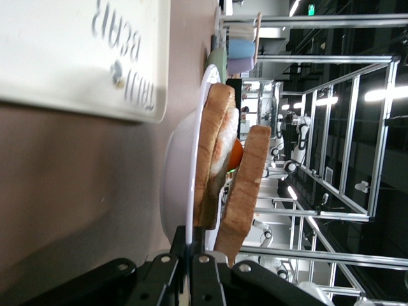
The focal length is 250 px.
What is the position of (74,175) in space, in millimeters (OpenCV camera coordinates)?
(-85, 13, 158)

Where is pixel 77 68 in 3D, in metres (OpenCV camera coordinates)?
(-0.081, -0.055, 0.155)

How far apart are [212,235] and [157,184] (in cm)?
14.2

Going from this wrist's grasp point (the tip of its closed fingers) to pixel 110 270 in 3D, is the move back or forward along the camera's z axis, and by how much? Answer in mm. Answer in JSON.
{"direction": "back", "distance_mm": 59}

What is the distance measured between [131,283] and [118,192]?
12.2 cm

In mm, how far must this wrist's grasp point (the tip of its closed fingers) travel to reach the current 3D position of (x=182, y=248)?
36

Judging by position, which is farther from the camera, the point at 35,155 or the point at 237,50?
the point at 237,50

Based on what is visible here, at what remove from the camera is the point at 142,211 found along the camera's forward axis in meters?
0.28

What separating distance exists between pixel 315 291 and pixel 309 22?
1084 millimetres

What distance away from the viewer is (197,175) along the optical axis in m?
0.17

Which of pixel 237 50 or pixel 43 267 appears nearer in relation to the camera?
pixel 43 267

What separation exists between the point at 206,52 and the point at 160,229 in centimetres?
59.3

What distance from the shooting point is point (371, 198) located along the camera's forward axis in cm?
179.9

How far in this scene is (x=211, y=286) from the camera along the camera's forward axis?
91 mm

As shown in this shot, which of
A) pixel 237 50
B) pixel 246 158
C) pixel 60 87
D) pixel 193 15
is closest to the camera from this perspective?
pixel 60 87

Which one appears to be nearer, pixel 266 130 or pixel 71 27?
pixel 71 27

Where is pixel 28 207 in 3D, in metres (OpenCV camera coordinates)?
(-0.089, 0.026, 0.123)

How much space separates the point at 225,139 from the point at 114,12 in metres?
0.14

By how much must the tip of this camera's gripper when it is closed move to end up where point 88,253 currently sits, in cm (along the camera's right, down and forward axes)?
(-7.4, 0.9, 1.2)

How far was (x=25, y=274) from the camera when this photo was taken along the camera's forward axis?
124mm

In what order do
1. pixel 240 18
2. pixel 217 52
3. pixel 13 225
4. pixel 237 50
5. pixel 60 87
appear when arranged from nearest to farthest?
pixel 13 225
pixel 60 87
pixel 217 52
pixel 237 50
pixel 240 18

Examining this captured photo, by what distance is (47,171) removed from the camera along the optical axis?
0.14m

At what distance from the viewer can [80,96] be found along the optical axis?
0.16m

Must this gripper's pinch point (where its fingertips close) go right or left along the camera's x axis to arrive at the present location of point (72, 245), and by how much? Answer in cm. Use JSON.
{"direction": "left", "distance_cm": 7.6}

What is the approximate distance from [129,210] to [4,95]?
0.16 metres

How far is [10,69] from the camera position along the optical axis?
10.8cm

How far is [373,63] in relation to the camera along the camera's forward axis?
1830mm
